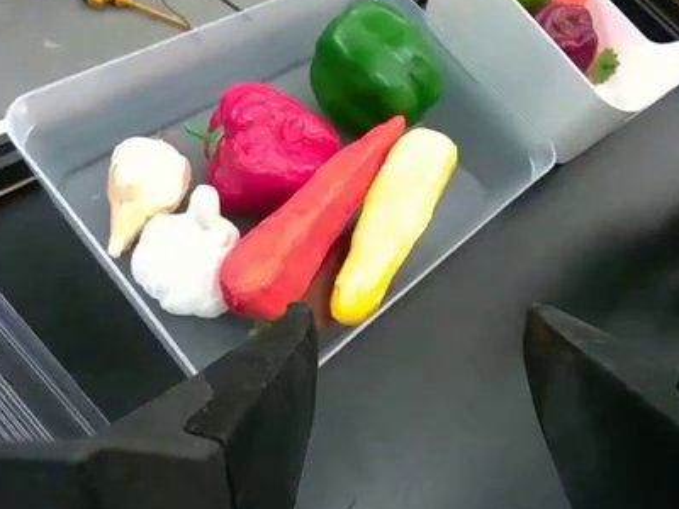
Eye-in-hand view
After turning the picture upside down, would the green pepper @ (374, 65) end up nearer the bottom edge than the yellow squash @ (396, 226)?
Yes
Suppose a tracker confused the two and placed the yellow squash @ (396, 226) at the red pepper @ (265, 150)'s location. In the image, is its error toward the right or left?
Left
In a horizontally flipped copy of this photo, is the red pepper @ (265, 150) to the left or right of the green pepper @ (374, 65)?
Right
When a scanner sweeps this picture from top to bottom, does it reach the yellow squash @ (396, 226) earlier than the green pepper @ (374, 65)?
No
